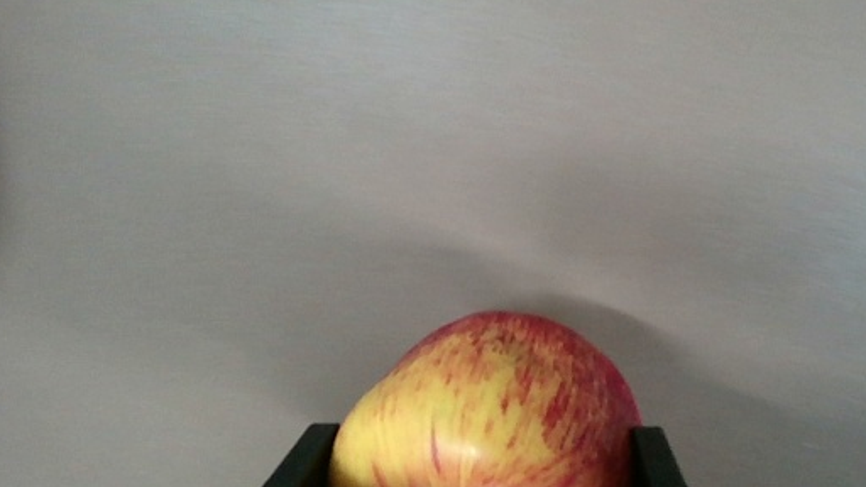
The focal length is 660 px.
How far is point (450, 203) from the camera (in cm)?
20.2
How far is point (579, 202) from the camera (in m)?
0.198
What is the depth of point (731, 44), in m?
0.187
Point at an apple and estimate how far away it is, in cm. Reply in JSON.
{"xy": [481, 464], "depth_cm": 11.8}
